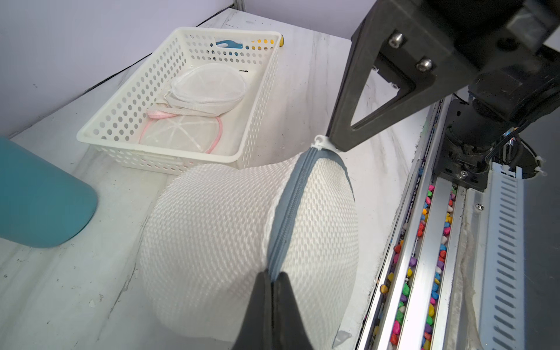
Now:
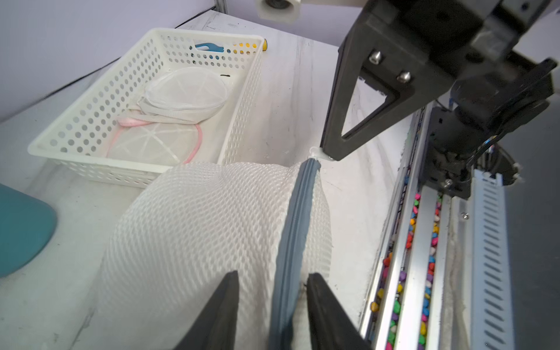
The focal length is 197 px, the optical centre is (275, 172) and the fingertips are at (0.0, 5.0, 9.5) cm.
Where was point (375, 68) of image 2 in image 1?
[394, 53]
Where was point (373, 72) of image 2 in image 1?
[390, 59]
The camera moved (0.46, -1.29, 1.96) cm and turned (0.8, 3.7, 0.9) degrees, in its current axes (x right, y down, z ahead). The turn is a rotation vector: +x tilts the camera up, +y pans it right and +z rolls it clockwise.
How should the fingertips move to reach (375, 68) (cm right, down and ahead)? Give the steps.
In image 1: (394, 53)
Lens distortion: small
Corrected for the turn = (394, 53) rotated by (-0.8, -3.7, -0.9) degrees = (375, 59)
Parallax in y = 59 - 68 = -9 px, too small to triangulate
Estimated depth ≈ 12.9 cm
Right of the camera ≈ 6.6 cm
Down from the camera ≈ -6.4 cm
Offset = (right, down, depth) - fingertips = (6.6, -6.4, 12.9) - (0.0, 5.0, 9.5) = (6.6, -11.4, 3.4) cm
Between the fingers? no
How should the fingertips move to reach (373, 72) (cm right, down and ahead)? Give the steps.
In image 1: (390, 59)
Lens distortion: small
Corrected for the turn = (390, 59) rotated by (-0.8, -3.7, -0.9) degrees = (371, 65)
Parallax in y = 65 - 72 = -7 px, too small to triangulate
Estimated depth ≈ 13.4 cm
Right of the camera ≈ 6.7 cm
Down from the camera ≈ -6.4 cm
Offset = (right, down, depth) - fingertips = (6.7, -6.4, 13.4) - (0.0, 5.0, 9.5) = (6.7, -11.4, 3.9) cm
Between the fingers? no
